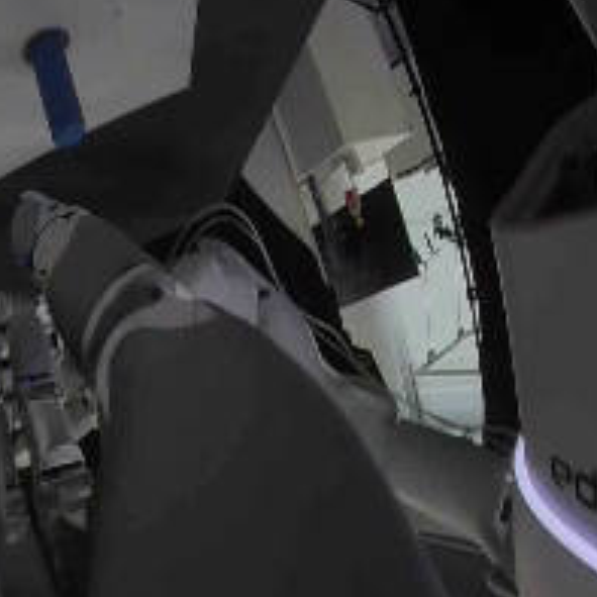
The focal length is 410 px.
Q: Checking: how far is pixel <377, 231> from my camera right now? Report lengths in cm. Roughly is fine. Spell it out.
A: One hundred eighty centimetres.
Q: Pixel <156, 19> or pixel <450, 492>, which one's closer?
A: Pixel <156, 19>.
Q: For this image, is the camera closer to pixel <171, 7> or not, when compared with pixel <186, 198>?
A: Yes.
Q: Guess how far pixel <104, 77> is from the lens. Report lengths in cm. Roughly is fine. Spell it out.
A: Twenty-one centimetres.
Q: Depth of pixel <307, 171> from the viewer? Report lengths in cm. Roughly is fine. Spell it out.
A: One hundred sixty-seven centimetres.
Q: Using depth, how far is pixel <186, 198> from pixel <156, 19>? Report lengths in cm. Roughly is fine. Spell it out.
A: Thirty-six centimetres.
Q: how far is pixel <104, 77> from pixel <171, 7> in real life
Report lengths in cm. Roughly is fine. Spell it out.
A: Five centimetres.
